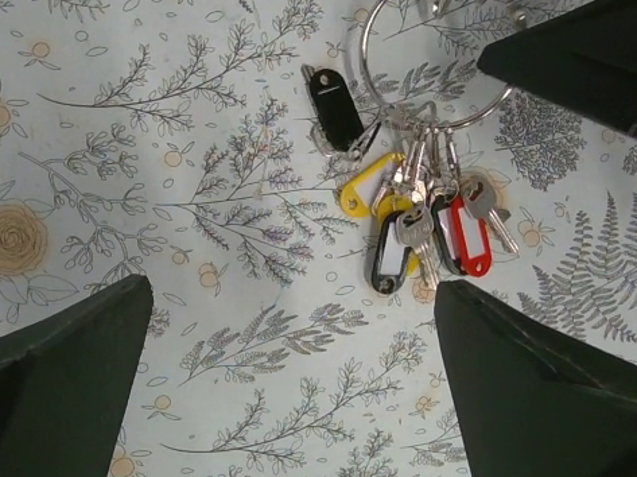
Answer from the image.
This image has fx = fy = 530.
- How big is the black-tagged key located at (329, 89) along its longest side?
A: 7 centimetres B: 3 centimetres C: 5 centimetres
- C
- How much is the width of the black-tagged key located at (329, 89)? A rough figure will do.
- 2 centimetres
- What depth does the camera see the black-tagged key located at (329, 89) at?
A: 86 centimetres B: 50 centimetres C: 29 centimetres
- C
